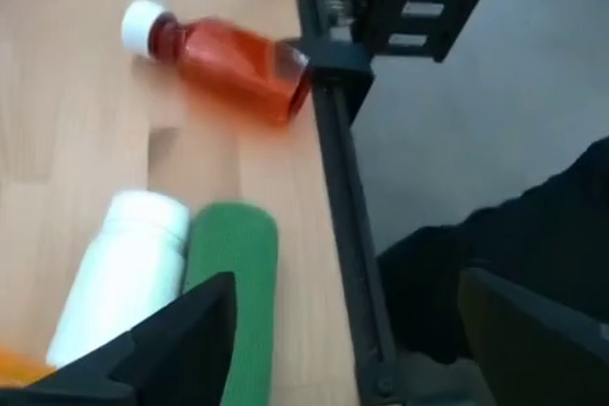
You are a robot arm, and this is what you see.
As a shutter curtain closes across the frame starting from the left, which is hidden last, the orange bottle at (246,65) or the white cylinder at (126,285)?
The orange bottle.
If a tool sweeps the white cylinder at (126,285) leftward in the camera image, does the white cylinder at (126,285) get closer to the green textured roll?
No.
